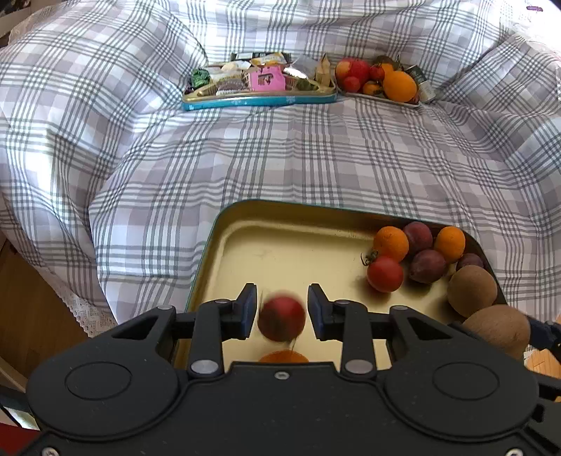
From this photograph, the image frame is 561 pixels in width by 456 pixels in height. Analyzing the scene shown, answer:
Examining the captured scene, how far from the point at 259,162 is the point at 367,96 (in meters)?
0.288

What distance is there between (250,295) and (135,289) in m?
0.196

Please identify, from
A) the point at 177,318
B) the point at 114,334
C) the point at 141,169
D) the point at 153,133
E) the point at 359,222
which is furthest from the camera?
the point at 153,133

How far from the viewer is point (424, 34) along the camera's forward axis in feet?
1.343

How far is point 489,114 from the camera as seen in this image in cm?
34.8

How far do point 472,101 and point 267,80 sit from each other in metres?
0.452

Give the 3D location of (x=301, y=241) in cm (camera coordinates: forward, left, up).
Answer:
(26.8, -1.8, -1.3)

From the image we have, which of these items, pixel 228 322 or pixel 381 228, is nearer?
pixel 228 322

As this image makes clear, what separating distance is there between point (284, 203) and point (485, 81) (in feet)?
1.770

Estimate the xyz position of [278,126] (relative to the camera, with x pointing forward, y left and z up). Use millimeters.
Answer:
(400, 8, 166)

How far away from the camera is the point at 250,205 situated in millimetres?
265

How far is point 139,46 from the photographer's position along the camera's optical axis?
0.353 meters

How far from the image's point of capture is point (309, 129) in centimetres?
39.3

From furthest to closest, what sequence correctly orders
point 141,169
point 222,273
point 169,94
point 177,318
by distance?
point 169,94
point 141,169
point 222,273
point 177,318

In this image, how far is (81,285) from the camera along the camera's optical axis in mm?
329

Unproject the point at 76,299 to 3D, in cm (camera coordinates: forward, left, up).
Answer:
(37.2, 39.6, -13.4)

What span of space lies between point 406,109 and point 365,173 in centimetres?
24.9

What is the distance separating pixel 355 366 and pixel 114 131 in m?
0.482

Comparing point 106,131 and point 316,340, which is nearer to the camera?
point 316,340

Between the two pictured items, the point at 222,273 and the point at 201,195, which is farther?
the point at 201,195

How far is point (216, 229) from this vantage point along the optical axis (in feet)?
0.783

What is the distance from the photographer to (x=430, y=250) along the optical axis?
24.3 centimetres

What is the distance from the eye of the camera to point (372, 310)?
0.227 m
